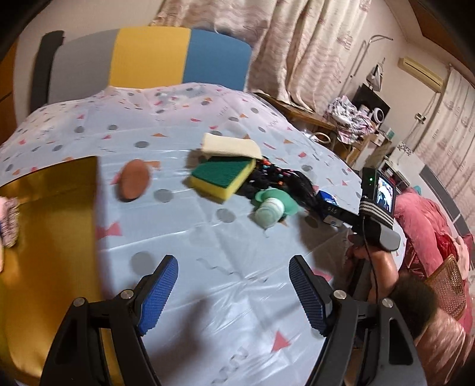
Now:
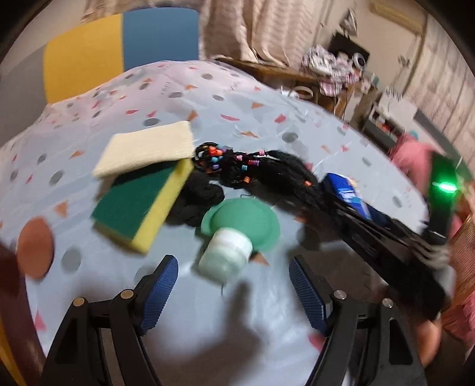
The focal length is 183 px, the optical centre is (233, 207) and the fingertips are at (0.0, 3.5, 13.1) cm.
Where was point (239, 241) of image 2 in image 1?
[280, 205]
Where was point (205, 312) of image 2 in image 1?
[254, 241]
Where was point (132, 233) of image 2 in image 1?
[224, 187]
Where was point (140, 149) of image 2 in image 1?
[233, 146]
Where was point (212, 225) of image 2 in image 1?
[262, 197]
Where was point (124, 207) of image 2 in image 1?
[219, 173]
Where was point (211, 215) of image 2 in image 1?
[261, 193]
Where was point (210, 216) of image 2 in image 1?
[261, 193]
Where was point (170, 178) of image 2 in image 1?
[246, 167]
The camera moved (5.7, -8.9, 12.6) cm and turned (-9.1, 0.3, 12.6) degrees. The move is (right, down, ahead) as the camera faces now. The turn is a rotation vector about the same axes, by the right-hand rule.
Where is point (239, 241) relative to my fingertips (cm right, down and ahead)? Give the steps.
In image 1: (280, 205)
Lens distortion: small
With the camera's turn undone = (280, 205) rotated by (9.1, -0.3, -12.6) degrees = (275, 166)
Disparity in y = 166 − 241 = -75 px
Pixels from centre = 166 − 207 = -41 px
Depth = (focal length × move down − pixels from centre × move ahead) / disparity = (183 × (-8.9) − (-41) × 12.6) / (-75) = (-1628.7 − (-516.6)) / (-75) = -1112.1 / (-75) = 14.8 cm
Right of the camera = (x − centre x) × depth / focal length = (239 − 233) × 14.8 / 183 = 0.5 cm
Down from the camera = (y − centre y) × depth / focal length = (241 − 207) × 14.8 / 183 = 2.7 cm
Offset = (right, down, depth) − fingertips = (0.5, 2.7, 14.8) − (0.0, 3.5, 13.1) = (0.5, -0.8, 1.7) cm
Would the fingertips close on that exact spot? no
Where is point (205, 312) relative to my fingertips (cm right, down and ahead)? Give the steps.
In image 1: (254, 241)
Lens distortion: too large to triangulate
Depth by eye ≈ 13.1 cm
Right of the camera ≈ -2.3 cm
Down from the camera ≈ 8.7 cm
Offset = (right, down, depth) − fingertips = (-2.3, 8.7, 13.1) − (0.0, 3.5, 13.1) = (-2.3, 5.2, 0.0) cm
Would the fingertips close on that exact spot? no
